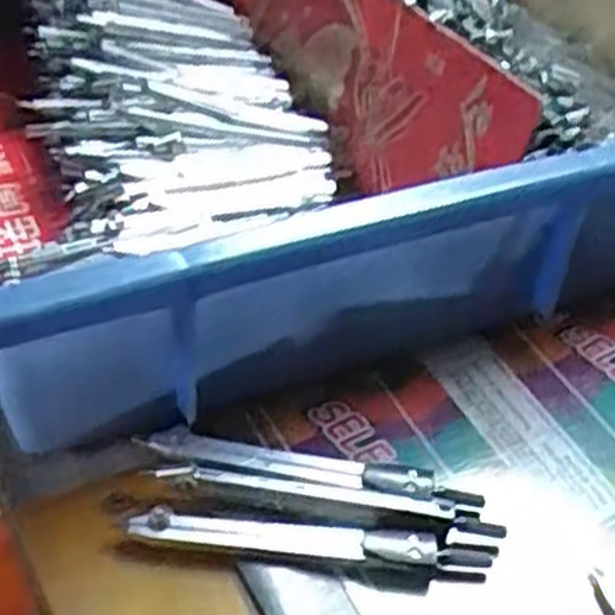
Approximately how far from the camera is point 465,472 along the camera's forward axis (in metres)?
0.327

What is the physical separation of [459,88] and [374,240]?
0.105 meters

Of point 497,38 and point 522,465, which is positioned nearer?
point 522,465

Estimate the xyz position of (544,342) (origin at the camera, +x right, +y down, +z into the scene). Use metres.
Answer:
(0.096, 0.015, 0.387)

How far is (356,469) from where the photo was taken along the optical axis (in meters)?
0.315

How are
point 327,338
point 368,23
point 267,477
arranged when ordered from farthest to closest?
1. point 368,23
2. point 327,338
3. point 267,477

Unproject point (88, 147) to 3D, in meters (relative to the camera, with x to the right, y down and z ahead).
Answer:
(-0.089, -0.064, 0.409)

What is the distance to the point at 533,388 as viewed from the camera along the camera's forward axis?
364 millimetres

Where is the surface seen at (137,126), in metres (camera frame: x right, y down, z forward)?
(-0.070, -0.073, 0.414)

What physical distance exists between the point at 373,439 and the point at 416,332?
0.050 metres

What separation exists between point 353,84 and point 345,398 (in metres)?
0.158

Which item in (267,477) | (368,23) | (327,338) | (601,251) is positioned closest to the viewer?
(267,477)

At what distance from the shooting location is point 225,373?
328mm

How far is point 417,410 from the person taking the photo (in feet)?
1.150

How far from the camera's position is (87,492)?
0.312m

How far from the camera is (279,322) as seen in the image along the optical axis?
31.8cm

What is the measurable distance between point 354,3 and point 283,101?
0.052 meters

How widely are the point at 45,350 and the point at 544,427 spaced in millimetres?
179

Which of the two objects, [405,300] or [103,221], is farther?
[103,221]

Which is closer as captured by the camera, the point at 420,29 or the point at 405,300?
the point at 405,300

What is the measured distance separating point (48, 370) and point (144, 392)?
0.041 meters

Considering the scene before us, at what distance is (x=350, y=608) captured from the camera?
0.281 m

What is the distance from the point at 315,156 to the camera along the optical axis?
43.1 cm
